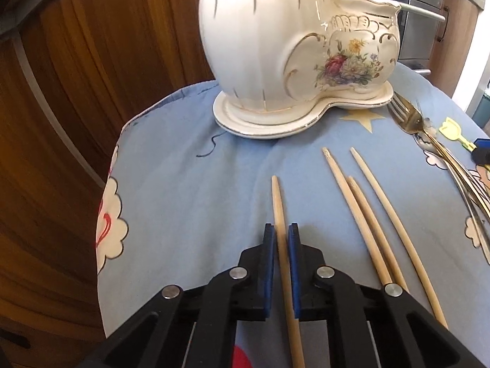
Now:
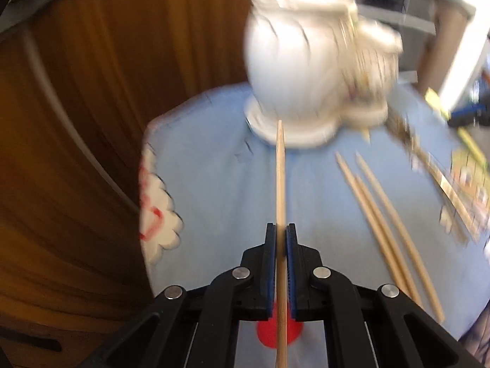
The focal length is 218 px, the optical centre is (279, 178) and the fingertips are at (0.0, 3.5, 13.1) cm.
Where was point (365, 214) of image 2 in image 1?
[355, 219]
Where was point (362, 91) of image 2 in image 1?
[354, 69]
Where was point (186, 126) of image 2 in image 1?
[150, 123]
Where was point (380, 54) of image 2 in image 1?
[374, 21]
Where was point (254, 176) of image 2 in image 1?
[210, 176]
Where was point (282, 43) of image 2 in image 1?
[221, 2]
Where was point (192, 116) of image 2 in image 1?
[160, 111]
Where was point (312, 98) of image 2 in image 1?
[277, 72]
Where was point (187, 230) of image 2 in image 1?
[131, 238]
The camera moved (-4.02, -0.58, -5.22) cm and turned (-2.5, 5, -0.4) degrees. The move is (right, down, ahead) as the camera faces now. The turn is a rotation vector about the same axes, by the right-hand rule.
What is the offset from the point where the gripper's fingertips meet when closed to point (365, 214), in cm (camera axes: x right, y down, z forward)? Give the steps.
In image 1: (355, 219)
Lens distortion: small
Without the rotation = (355, 219) rotated by (2.5, -5, 0.4) degrees = (334, 209)
Parallax in x = 334 - 365 = -31 px
Pixels from centre = 334 - 279 = 55 px
Depth = (focal length · move right - pixels from centre · move ahead) / parallax = (218 · (-4.02) - 55 · (-5.22)) / (-31) = (-876.36 - (-287.1)) / (-31) = -589.26 / (-31) = 19.0 cm
Right of the camera ≈ 8.0 cm
Down from the camera ≈ 3.3 cm
Offset = (right, down, depth) - fingertips = (8.0, 3.3, 19.0) - (0.0, 3.5, 13.1) = (8.0, -0.2, 5.9) cm
Between the fingers? no
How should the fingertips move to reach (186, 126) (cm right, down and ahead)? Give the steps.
In image 1: (150, 123)
Lens distortion: too large to triangulate
Depth ≈ 22.7 cm
Right of the camera ≈ -10.6 cm
Down from the camera ≈ -5.9 cm
Offset = (right, down, depth) - fingertips = (-10.6, -5.9, 22.7) - (0.0, 3.5, 13.1) = (-10.6, -9.4, 9.6) cm
Between the fingers? no
